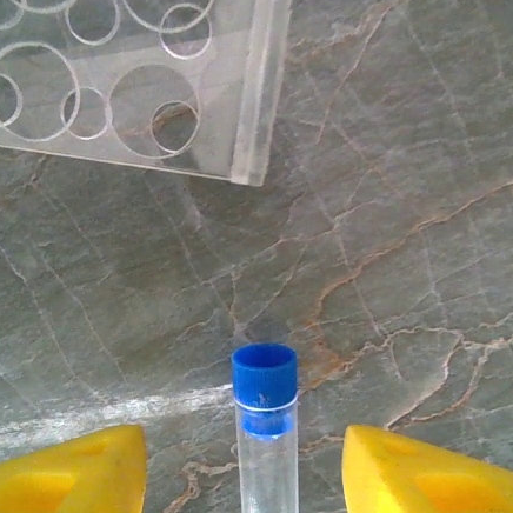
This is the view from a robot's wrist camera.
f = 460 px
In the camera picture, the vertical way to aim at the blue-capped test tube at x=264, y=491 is down.
